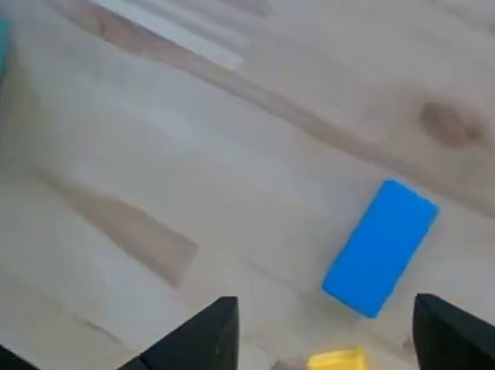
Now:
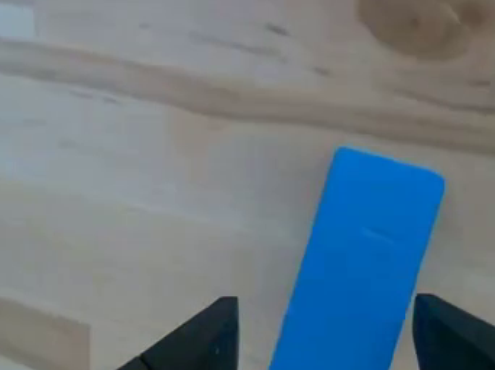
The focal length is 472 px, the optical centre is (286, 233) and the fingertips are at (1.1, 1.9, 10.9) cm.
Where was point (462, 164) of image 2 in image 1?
[449, 205]
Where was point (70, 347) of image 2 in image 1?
[177, 257]
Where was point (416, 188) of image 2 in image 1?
[424, 210]
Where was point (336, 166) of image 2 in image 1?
[384, 189]
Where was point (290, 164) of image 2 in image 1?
[355, 179]
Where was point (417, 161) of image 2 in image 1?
[428, 197]
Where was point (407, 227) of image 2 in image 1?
[414, 228]
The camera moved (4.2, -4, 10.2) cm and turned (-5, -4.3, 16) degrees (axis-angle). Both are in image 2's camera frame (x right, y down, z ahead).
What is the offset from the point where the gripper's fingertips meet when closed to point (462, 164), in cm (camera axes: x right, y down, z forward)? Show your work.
Same point in image 1: (449, 205)
Lens distortion: small
With the camera's turn undone = (449, 205) rotated by (5, 4.3, -16) degrees = (471, 111)
Disparity in y = 111 - 164 = -53 px
Pixels from centre = 111 - 233 = -122 px
Depth = (focal length * move down - pixels from centre * move ahead) / disparity = (472 * (-4) - (-122) * 10.2) / (-53) = (-1888 - (-1244.4)) / (-53) = -643.6 / (-53) = 12.1 cm
Right of the camera = (x - centre x) * depth / focal length = (462 - 286) * 12.1 / 472 = 4.5 cm
Down from the camera = (y - centre y) * depth / focal length = (164 - 233) * 12.1 / 472 = -1.8 cm
From the fingertips = (right, down, depth) - fingertips = (4.5, -1.8, 12.1) - (1.1, 1.9, 10.9) = (3.4, -3.7, 1.2) cm
Is that point where the fingertips would close? no
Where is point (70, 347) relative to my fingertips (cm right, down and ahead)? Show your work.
Same point in image 1: (177, 257)
Lens distortion: small
With the camera's turn undone = (177, 257) rotated by (5, 4.3, -16) degrees = (219, 240)
Disparity in x = 219 - 70 = 149 px
Pixels from centre = 219 - 286 = -67 px
Depth = (focal length * move right - pixels from centre * move ahead) / disparity = (472 * 4.2 - (-67) * 10.2) / 149 = (1982.4 - (-683.4)) / 149 = 2665.8 / 149 = 17.9 cm
Right of the camera = (x - centre x) * depth / focal length = (70 - 286) * 17.9 / 472 = -8.2 cm
Down from the camera = (y - centre y) * depth / focal length = (347 - 233) * 17.9 / 472 = 4.3 cm
From the fingertips = (right, down, depth) - fingertips = (-8.2, 4.3, 17.9) - (1.1, 1.9, 10.9) = (-9.3, 2.4, 7.0) cm
Is that point where the fingertips would close? no
